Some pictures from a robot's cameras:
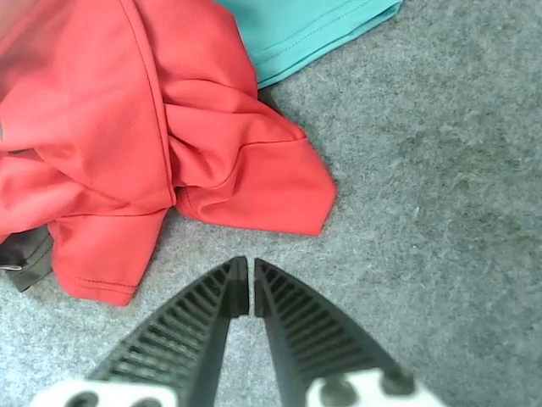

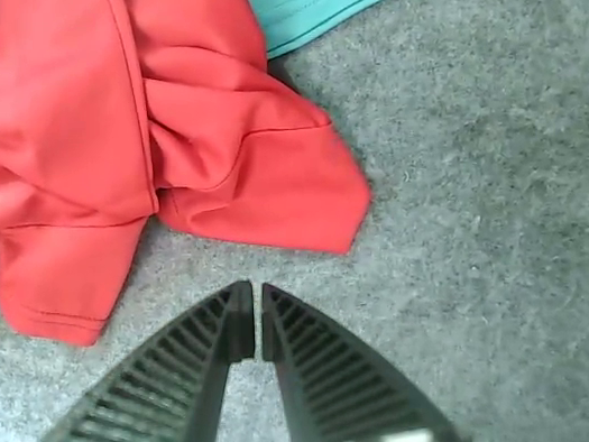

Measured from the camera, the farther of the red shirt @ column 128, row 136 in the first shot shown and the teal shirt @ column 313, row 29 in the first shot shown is the teal shirt.
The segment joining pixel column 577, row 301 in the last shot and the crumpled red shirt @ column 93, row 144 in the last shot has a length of 24.2 cm.
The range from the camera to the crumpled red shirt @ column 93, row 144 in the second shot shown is 20.9 cm.
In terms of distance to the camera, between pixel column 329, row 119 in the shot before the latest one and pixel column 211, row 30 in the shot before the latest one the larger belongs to pixel column 329, row 119 in the shot before the latest one.
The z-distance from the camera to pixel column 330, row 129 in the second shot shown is 23.7 cm.
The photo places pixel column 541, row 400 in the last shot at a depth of 26.4 cm.
